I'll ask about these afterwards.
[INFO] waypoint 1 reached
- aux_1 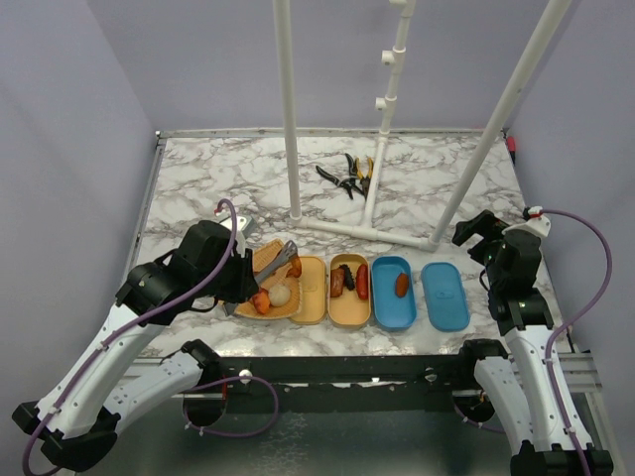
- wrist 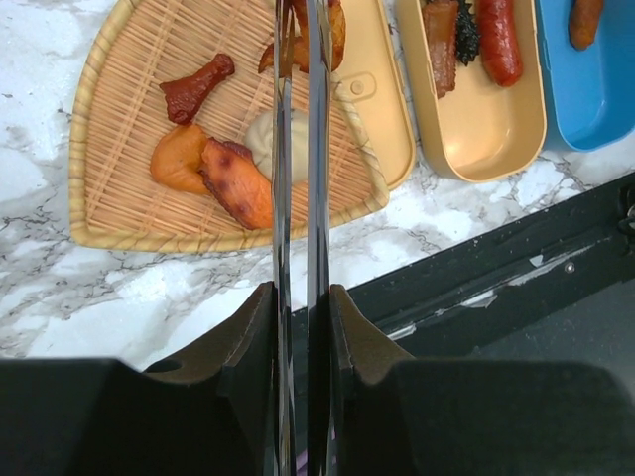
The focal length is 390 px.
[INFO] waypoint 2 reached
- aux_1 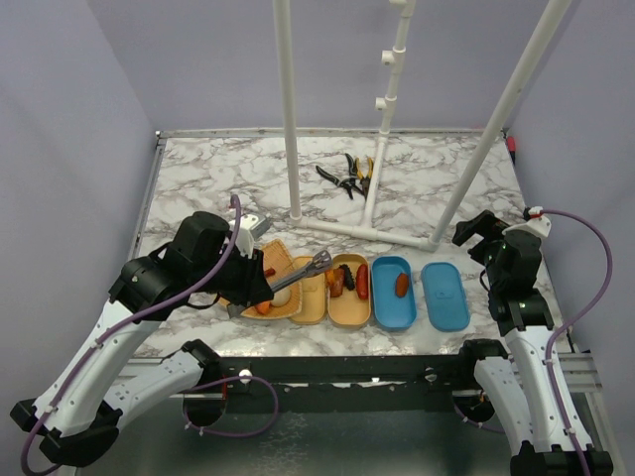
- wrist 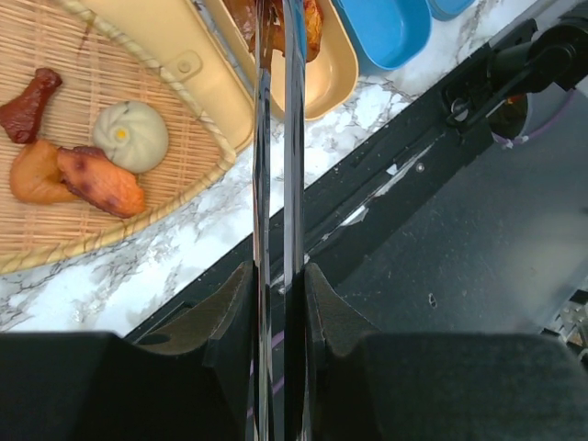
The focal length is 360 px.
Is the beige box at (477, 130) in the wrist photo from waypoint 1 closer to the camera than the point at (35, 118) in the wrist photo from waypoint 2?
Nope.
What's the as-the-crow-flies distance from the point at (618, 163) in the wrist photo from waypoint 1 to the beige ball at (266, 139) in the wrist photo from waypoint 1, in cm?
About 39.0 cm.
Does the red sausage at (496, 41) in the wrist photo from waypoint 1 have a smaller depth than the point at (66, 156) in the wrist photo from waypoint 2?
Nope.
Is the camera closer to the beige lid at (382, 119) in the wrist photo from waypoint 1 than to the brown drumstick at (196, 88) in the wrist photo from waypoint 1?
Nope.
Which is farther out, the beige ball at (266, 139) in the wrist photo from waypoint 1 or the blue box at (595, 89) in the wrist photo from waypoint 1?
The blue box.
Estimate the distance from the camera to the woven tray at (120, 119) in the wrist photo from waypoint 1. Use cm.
About 28.1 cm.
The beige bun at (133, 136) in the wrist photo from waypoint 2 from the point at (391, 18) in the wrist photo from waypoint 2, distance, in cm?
About 32.3 cm.
